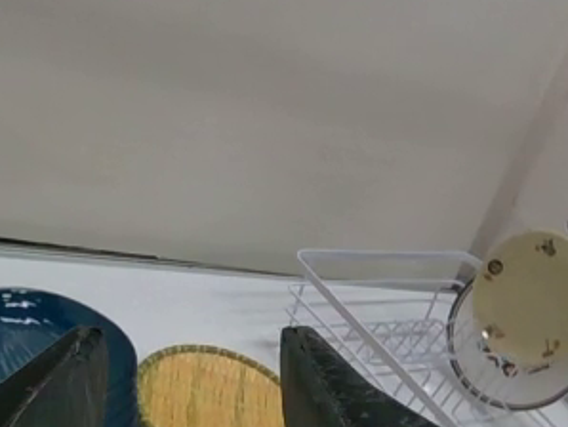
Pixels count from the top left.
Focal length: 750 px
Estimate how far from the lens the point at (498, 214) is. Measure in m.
1.179 m or so.
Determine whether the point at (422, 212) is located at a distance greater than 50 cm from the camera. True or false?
True
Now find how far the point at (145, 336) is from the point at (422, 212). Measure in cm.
It's about 50.9 cm.
